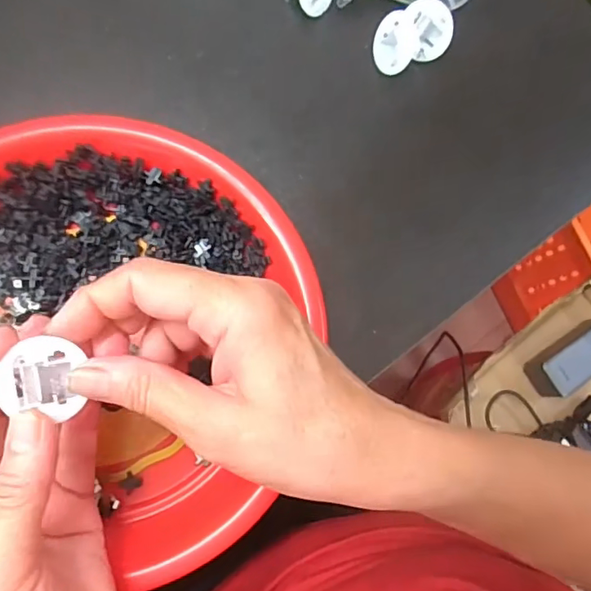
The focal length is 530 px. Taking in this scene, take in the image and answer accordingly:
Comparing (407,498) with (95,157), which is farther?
(95,157)

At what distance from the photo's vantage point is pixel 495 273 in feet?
1.041

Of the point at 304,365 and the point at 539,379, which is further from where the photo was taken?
the point at 539,379

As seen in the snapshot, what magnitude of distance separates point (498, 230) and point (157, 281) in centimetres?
22.3

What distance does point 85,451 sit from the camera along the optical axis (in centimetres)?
22.3

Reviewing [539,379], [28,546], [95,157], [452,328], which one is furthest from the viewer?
[452,328]

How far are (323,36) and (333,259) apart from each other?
0.146 m

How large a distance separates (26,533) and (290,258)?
0.171 meters

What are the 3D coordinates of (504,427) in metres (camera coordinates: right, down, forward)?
(0.288, 0.182, 0.723)

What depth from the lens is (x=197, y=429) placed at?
18.1 centimetres

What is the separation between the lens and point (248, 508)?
25.3 centimetres

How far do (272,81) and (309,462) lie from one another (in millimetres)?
243

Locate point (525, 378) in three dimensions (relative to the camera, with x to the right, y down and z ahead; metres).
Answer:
(0.321, 0.117, 0.737)

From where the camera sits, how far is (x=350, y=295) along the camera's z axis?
11.85 inches

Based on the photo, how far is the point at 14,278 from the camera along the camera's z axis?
0.270 meters

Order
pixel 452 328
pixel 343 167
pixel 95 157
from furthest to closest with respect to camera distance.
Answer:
pixel 452 328, pixel 343 167, pixel 95 157

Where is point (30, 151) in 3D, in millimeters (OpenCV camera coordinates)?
(-137, -74, 273)

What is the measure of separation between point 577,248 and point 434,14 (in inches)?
27.31

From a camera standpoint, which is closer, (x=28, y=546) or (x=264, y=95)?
(x=28, y=546)

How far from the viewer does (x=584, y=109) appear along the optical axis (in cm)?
34.6

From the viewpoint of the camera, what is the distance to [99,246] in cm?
27.8

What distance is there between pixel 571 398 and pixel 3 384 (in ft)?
2.447

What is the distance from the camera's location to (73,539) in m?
0.214
